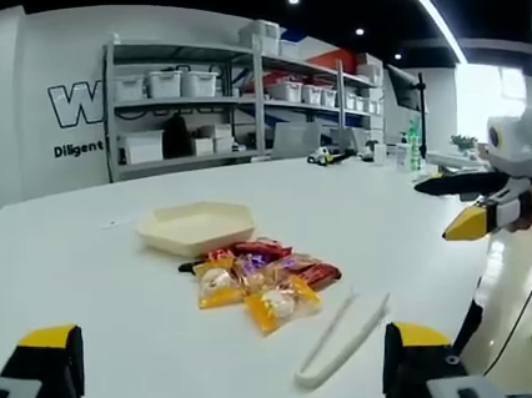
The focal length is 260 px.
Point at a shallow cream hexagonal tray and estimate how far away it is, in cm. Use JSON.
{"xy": [196, 227], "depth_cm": 49.0}
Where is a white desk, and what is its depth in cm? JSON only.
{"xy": [141, 343], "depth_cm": 21.7}
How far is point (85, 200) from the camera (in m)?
0.791
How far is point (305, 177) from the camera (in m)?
0.954
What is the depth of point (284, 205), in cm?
62.9
